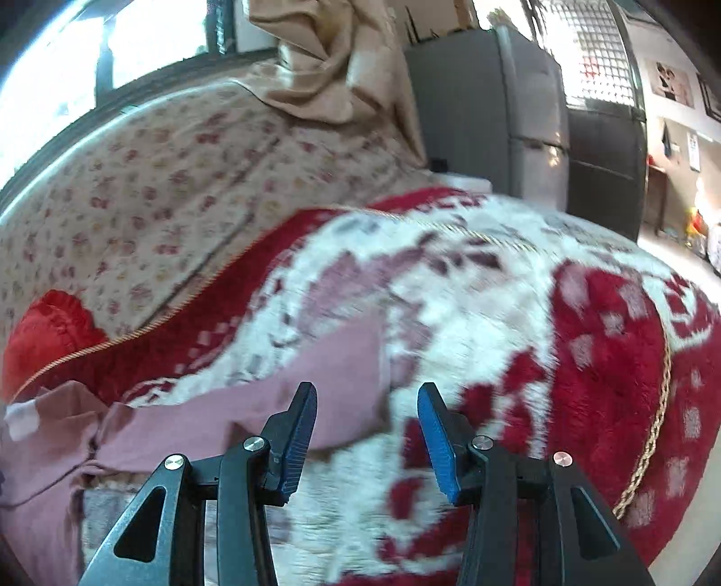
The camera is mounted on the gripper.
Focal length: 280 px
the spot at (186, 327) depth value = 14.3in.
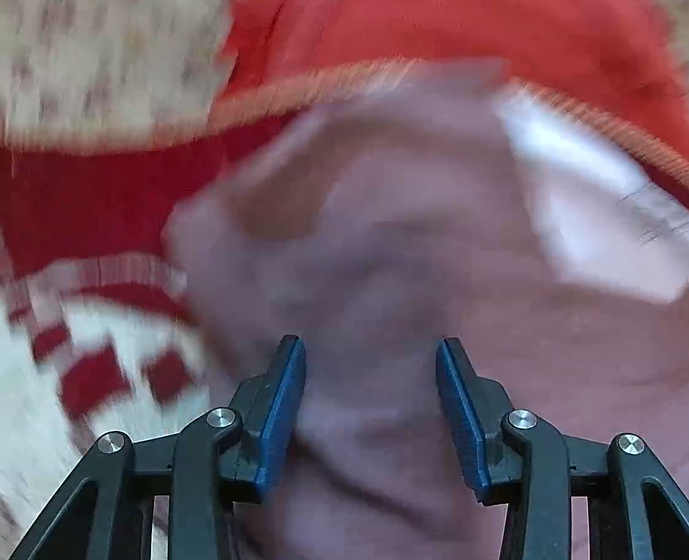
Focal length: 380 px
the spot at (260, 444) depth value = 3.0in.
